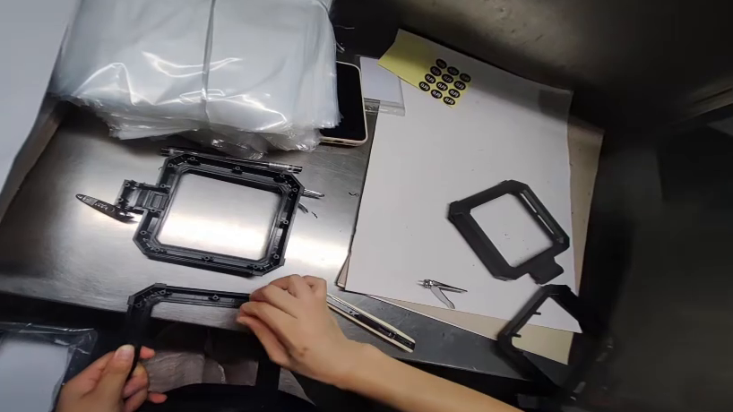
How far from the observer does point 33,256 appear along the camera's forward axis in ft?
0.524

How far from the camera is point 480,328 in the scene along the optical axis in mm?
366

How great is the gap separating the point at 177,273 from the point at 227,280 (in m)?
0.048

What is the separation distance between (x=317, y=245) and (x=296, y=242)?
0.024 m

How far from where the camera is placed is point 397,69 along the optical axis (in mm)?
469

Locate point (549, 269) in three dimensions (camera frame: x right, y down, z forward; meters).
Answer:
(0.214, 0.111, 0.439)

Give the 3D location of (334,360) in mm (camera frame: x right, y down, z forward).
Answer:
(-18, 146, 190)

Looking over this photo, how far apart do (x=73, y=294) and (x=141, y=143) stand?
204mm

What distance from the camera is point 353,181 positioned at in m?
0.359

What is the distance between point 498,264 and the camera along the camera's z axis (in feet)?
1.329

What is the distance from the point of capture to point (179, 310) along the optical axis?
0.202 metres

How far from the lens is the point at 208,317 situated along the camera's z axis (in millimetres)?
214

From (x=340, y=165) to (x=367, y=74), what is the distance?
0.181 meters

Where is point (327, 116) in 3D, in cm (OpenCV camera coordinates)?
(-4.0, -11.5, 30.5)

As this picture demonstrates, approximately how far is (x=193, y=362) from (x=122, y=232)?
0.363 meters

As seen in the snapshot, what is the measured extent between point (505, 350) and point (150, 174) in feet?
1.530

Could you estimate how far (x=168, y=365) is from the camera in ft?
1.202

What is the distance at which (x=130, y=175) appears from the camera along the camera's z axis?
225 millimetres
